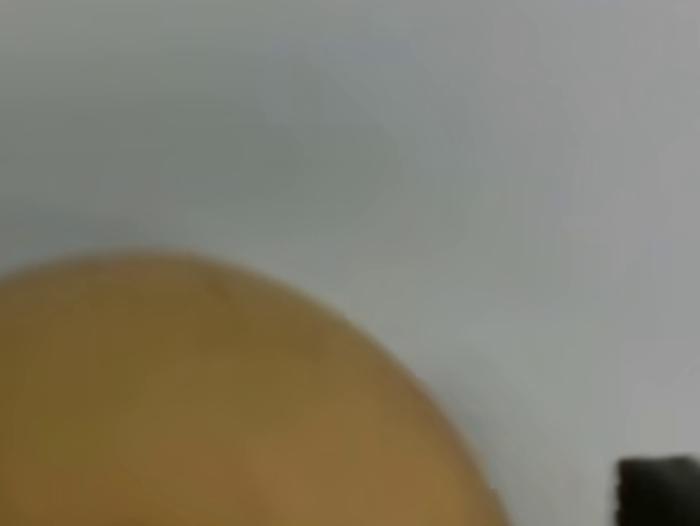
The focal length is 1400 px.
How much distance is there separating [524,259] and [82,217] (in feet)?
0.188

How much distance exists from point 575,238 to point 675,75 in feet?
0.104

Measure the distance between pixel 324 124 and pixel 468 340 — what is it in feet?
0.116

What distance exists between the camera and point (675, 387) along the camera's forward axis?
179 millimetres

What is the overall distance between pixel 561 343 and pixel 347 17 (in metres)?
0.055

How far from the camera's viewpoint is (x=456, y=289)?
0.180 m

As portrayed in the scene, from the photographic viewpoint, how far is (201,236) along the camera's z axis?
0.179m

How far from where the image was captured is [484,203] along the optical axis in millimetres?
186

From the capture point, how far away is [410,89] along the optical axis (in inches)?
7.59

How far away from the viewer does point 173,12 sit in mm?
193

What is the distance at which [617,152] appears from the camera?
193 millimetres

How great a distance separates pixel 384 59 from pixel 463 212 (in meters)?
0.026

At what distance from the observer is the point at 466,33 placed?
7.84 inches

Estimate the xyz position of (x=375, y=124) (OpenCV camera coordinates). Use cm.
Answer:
(0.3, -1.9, 18.9)

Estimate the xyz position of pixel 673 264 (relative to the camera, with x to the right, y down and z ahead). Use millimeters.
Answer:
(42, 0, 186)

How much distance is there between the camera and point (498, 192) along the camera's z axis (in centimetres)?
18.7

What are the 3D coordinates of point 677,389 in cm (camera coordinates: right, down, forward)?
(4.1, 1.6, 17.9)
